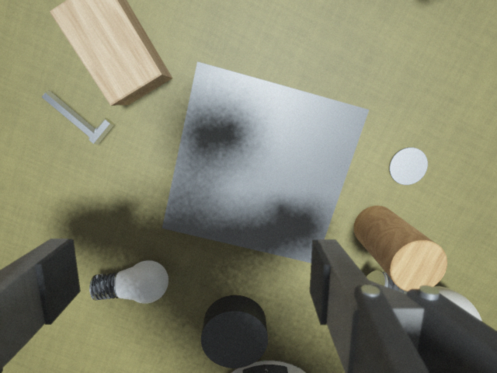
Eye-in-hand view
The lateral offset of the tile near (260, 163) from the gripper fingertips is 1.1 inches right.
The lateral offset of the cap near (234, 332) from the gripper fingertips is 0.5 inches right.
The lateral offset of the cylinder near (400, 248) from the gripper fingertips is 3.9 inches right.
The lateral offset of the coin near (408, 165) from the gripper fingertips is 4.9 inches right.
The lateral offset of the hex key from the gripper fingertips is 3.2 inches left.
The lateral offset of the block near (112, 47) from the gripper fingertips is 1.9 inches left.
